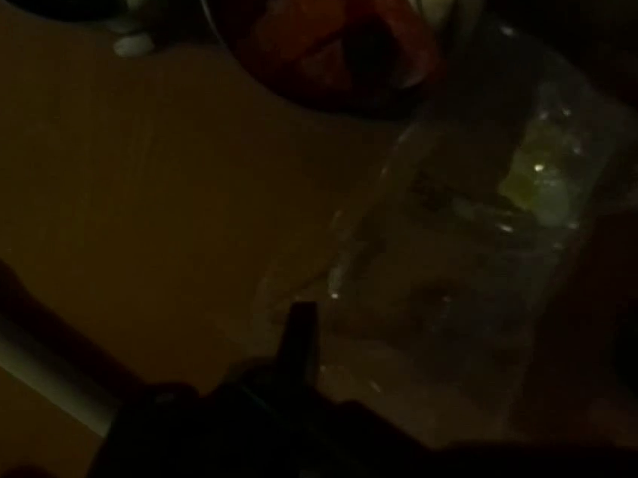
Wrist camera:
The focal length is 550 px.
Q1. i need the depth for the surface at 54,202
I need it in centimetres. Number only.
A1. 18.1

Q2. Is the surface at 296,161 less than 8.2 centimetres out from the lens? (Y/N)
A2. N

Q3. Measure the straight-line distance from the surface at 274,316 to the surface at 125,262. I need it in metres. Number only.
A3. 0.051

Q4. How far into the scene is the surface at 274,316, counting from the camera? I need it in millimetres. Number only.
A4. 187

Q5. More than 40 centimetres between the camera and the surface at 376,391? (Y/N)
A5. N

